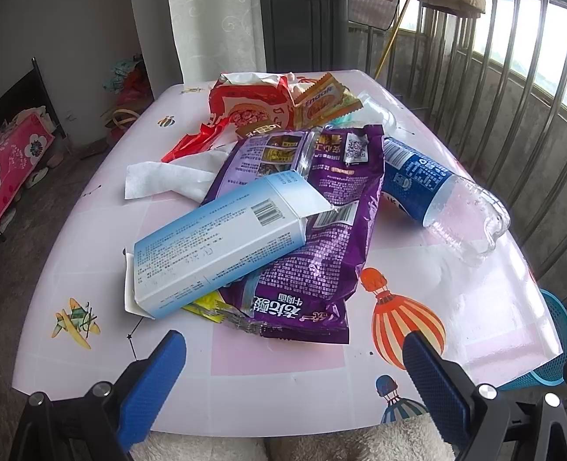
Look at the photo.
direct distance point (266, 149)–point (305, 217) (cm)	11.5
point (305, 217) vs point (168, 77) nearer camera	point (305, 217)
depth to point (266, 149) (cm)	26.0
